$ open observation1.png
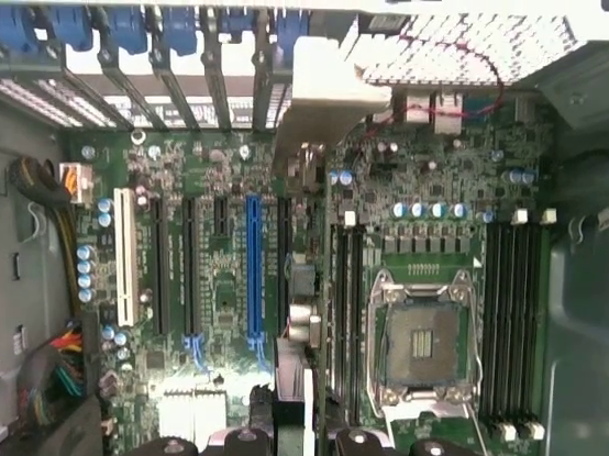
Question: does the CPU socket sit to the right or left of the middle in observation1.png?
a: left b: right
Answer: b

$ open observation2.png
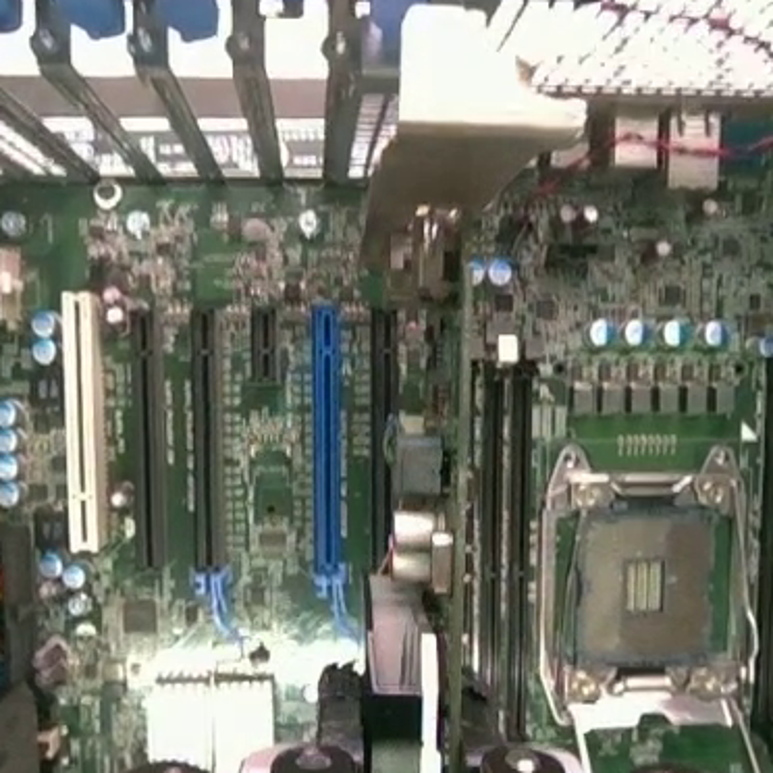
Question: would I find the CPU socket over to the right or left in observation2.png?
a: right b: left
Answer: a

